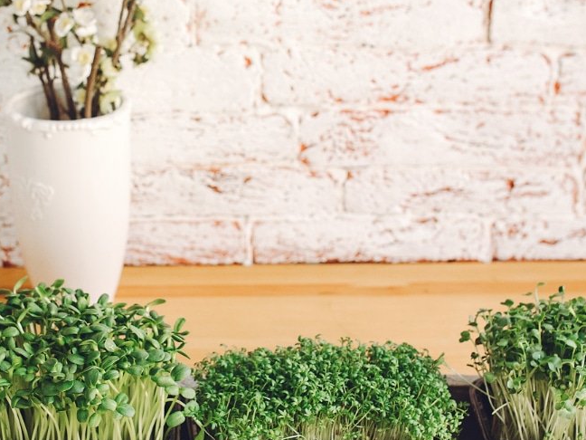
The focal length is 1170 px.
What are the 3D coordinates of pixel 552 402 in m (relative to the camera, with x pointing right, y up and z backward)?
(0.24, -0.17, -1.12)

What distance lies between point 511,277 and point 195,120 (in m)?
0.51

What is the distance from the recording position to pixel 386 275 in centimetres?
171

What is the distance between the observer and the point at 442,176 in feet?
5.61

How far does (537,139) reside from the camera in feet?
5.59

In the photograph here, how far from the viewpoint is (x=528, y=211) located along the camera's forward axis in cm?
174

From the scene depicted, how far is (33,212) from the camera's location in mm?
1467

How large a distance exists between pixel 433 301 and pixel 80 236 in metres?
0.50

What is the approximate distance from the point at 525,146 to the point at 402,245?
0.23 metres

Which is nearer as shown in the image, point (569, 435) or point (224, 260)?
point (569, 435)

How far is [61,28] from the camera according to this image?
1.39 m

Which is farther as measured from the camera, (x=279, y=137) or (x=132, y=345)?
(x=279, y=137)

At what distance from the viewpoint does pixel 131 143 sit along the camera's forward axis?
1654 millimetres

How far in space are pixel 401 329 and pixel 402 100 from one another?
33 cm

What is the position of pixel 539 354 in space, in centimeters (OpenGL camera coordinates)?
(22, -12, -110)

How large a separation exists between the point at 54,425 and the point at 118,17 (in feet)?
2.22

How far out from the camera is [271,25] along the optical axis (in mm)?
1605

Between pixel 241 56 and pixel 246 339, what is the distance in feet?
1.29

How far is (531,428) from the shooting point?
44.8 inches

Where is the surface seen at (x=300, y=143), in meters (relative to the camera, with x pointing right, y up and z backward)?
(0.01, 0.11, -1.67)

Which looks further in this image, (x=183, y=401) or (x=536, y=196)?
(x=536, y=196)
